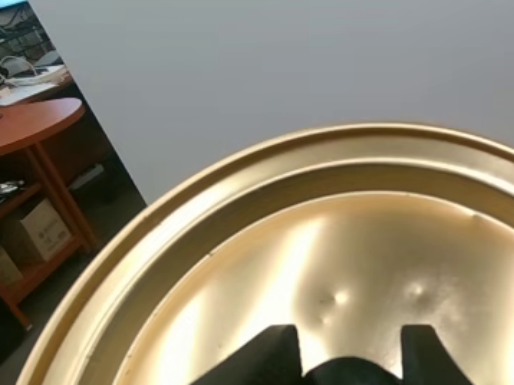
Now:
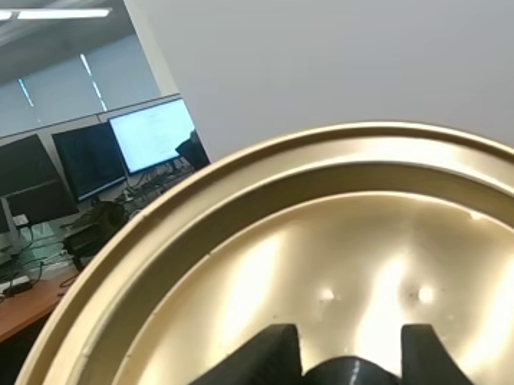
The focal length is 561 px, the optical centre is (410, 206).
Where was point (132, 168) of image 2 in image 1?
[1, 3]
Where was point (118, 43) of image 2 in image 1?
out of view
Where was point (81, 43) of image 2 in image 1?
out of view
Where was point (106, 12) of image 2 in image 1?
out of view
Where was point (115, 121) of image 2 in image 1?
out of view
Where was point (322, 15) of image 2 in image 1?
out of view
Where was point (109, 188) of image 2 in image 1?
out of view
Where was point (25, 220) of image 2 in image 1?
out of view
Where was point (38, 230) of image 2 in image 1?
out of view
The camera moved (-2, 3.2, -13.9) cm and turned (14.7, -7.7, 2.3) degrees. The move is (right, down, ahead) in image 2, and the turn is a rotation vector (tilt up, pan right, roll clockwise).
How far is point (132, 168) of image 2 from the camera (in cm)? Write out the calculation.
In image 1: (1, 3)
Lens distortion: too large to triangulate
Estimated depth: about 326.6 cm
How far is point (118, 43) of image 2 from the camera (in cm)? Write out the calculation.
In image 1: out of view, so can't triangulate
Estimated depth: about 384.8 cm
